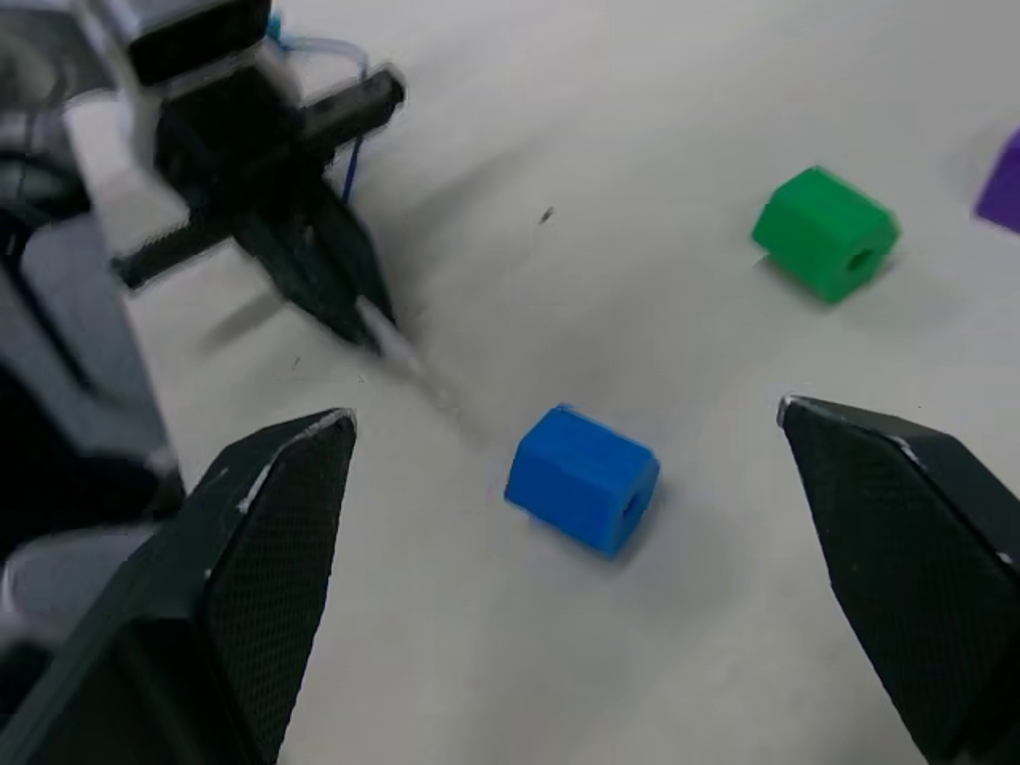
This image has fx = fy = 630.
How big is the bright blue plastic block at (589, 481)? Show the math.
Actual size ≈ 3.8 cm
Endpoints: (519, 444), (645, 511)
Size in pixels = sqrt((645 - 519)^2 + (511 - 444)^2) = 143 px
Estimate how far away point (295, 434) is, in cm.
8.1
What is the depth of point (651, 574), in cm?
16.1
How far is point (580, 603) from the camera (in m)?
0.162
